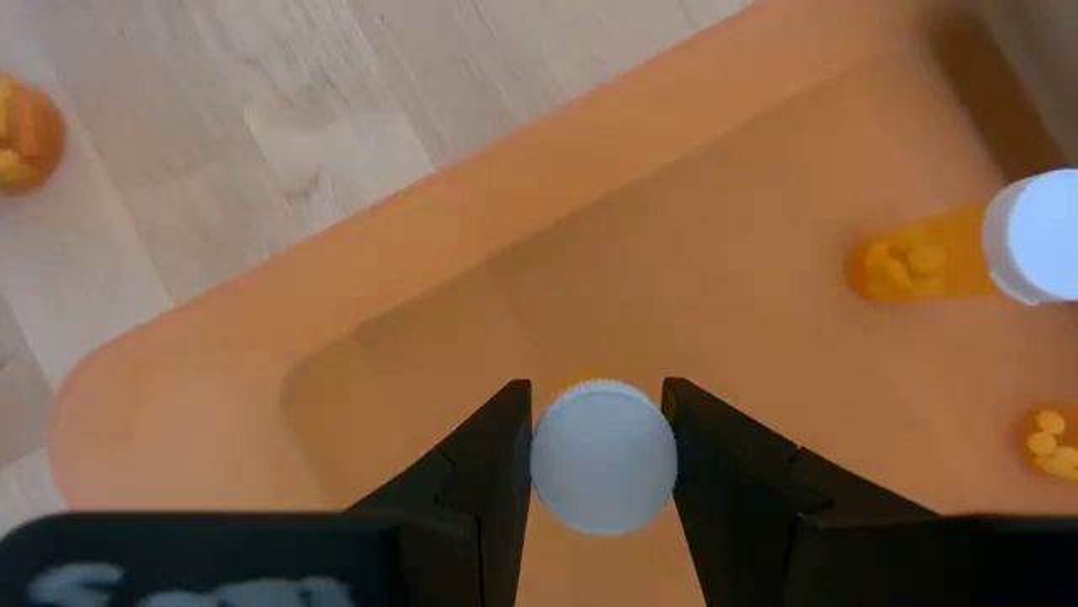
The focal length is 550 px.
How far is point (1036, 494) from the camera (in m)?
0.16
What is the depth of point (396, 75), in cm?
17.5
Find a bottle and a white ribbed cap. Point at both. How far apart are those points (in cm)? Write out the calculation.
Bottle: at (31, 123), depth ≈ 16.5 cm
White ribbed cap: at (603, 449), depth ≈ 9.6 cm
Offset across the image ≈ 18.5 cm
Depth offset = 16.5 - 9.6 = 6.9 cm
Distance = √(offset across the image² + depth offset²) = √(18.5² + 6.9²) = 19.7 cm
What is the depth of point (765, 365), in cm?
16.8
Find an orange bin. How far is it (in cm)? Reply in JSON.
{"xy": [624, 250], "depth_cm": 17.0}
